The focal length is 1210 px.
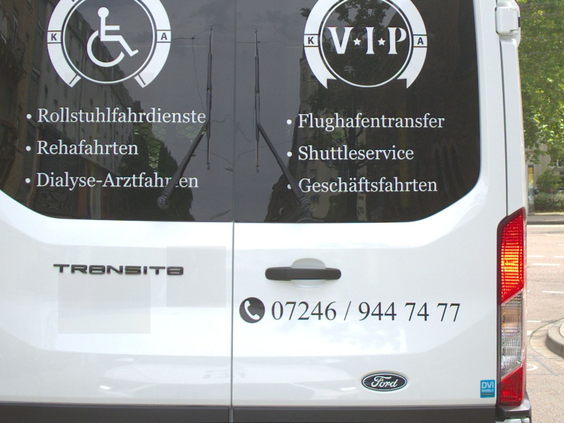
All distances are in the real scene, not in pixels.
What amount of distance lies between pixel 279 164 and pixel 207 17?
0.52 m

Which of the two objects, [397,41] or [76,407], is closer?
[76,407]

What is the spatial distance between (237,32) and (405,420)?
1.32m

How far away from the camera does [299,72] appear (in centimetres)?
370

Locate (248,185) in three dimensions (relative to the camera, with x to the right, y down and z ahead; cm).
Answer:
(-11, -8, 384)

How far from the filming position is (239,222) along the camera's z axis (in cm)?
381

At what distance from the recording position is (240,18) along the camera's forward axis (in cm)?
378

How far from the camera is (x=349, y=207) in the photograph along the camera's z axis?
3.77 m

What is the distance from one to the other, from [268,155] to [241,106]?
0.57 feet

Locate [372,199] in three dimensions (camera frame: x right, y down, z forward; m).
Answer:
(0.28, -0.04, 3.82)

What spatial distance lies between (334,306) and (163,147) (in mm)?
739

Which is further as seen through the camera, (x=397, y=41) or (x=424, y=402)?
(x=397, y=41)

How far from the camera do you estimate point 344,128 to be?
155 inches

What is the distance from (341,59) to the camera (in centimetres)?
378

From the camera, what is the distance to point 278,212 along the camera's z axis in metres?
3.73

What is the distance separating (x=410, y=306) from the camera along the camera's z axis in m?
3.82

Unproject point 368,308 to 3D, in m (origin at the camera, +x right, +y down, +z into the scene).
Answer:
(0.27, 0.30, 3.76)

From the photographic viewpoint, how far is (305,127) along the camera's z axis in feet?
12.8

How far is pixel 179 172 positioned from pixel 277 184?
32 cm

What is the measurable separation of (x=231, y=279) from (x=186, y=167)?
0.37 m
